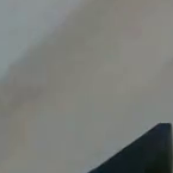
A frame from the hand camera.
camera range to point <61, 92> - 13.8 centimeters
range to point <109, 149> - 12.2 centimeters
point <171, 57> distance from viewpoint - 12.3 centimeters
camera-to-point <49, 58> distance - 14.5 centimeters
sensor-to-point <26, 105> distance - 14.2 centimeters
